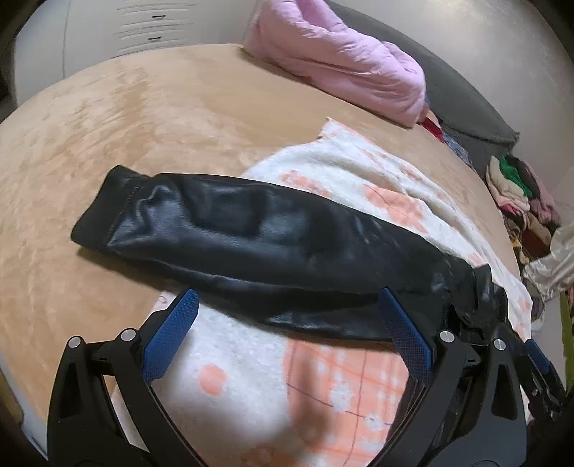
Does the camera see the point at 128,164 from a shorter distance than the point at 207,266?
Nope
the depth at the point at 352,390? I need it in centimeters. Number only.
16.5
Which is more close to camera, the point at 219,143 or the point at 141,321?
point at 141,321
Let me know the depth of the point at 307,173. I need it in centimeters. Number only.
32.9
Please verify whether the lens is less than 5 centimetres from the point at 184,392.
Nope
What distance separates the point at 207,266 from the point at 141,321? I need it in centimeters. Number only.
7.6
